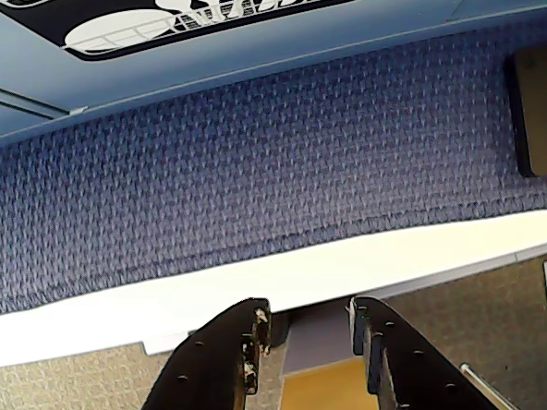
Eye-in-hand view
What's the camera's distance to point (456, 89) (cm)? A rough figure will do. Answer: Roughly 29cm from the viewpoint.
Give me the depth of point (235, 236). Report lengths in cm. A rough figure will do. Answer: 32cm.
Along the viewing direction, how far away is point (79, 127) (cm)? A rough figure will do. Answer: 32cm, roughly.
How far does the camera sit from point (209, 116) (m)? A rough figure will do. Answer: Its depth is about 0.31m.
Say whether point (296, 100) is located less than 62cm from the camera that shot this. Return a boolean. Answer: true
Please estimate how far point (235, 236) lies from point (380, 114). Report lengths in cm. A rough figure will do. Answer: Best guess: 10cm.
